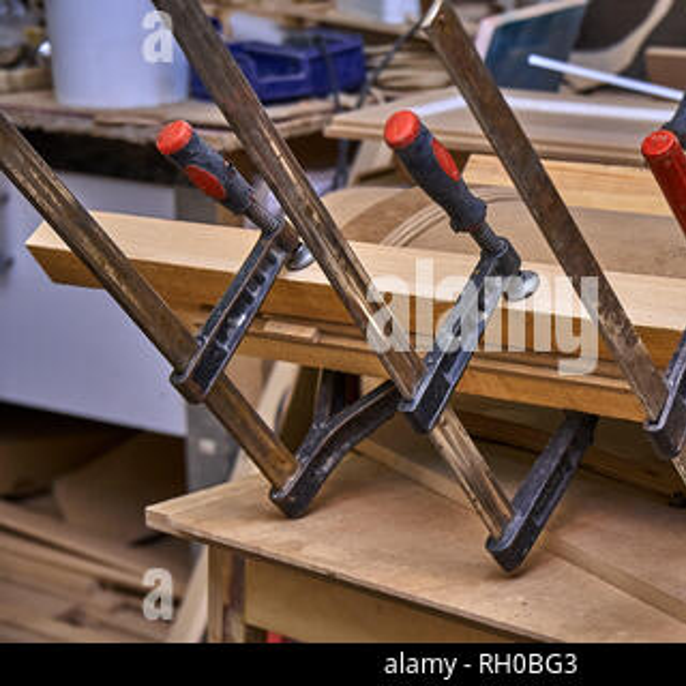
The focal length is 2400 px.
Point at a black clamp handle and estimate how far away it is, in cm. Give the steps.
Position in the image: (434, 170)
Edge pixels: (393, 114), (476, 226)
Apparent size = sqrt((476 - 393)^2 + (226 - 114)^2) = 139 px
Real size: about 12.0 cm
Distance from the camera = focal length * real size / apparent size = 2400 * 12.0 / 139 = 207.2 cm
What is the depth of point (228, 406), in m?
2.416
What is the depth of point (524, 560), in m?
2.425
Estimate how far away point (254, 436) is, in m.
2.459
